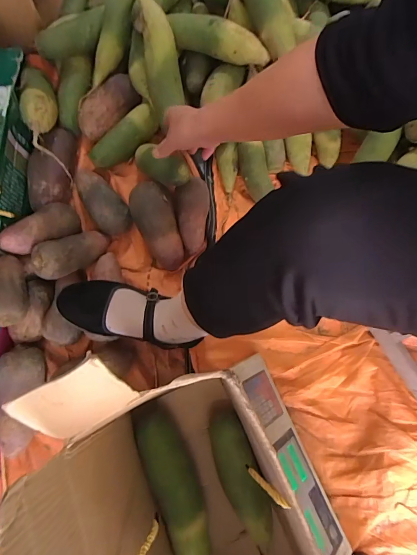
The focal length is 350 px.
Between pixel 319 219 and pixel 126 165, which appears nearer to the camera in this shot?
pixel 319 219

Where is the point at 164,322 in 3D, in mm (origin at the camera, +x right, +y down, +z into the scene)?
(-64, 66, 503)

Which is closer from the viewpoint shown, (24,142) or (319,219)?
(319,219)

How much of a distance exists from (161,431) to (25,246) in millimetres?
379

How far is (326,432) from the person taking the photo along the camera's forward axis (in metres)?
0.596

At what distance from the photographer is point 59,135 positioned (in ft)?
2.179

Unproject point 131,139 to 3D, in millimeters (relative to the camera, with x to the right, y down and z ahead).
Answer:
(-152, -274, 683)

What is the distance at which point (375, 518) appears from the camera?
562 millimetres

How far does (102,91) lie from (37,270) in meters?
0.369

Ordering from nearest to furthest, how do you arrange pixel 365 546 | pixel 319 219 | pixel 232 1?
pixel 319 219, pixel 365 546, pixel 232 1

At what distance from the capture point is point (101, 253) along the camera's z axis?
0.641 m

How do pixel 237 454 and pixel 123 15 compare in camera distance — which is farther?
pixel 123 15

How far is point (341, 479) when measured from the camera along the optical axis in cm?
57.3

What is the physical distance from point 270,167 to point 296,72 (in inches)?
14.49

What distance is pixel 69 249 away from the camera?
0.590 metres

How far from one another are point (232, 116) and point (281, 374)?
1.435 ft

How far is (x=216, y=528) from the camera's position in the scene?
0.479 metres

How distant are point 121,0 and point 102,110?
0.206 metres

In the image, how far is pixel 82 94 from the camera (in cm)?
71.1

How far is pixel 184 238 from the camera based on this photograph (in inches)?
25.08

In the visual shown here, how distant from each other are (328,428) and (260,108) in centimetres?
52.1

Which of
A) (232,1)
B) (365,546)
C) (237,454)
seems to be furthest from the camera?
(232,1)

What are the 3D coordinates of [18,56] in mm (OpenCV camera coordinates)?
(-339, -395, 617)
